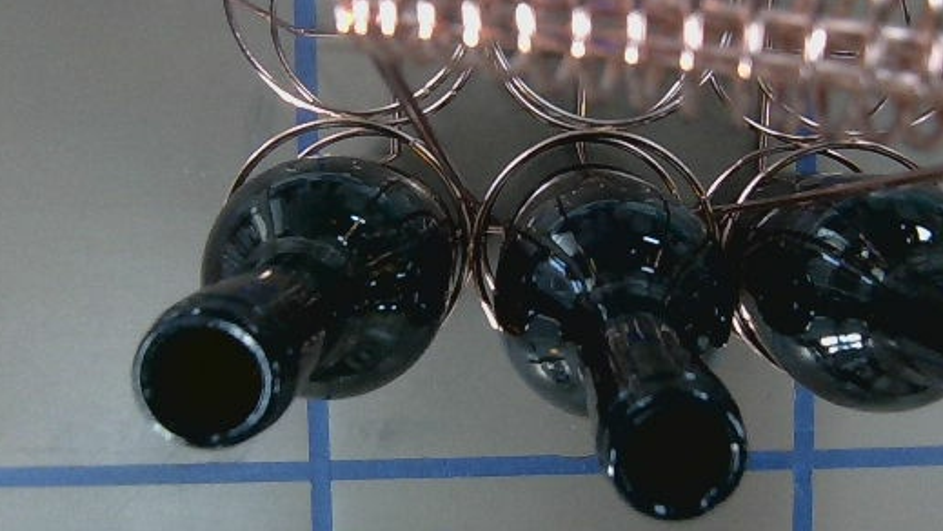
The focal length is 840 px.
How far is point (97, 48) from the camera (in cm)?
38.7
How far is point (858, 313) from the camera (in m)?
0.232
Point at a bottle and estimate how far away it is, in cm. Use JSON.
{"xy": [331, 253], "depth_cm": 20.4}
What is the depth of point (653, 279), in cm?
22.3
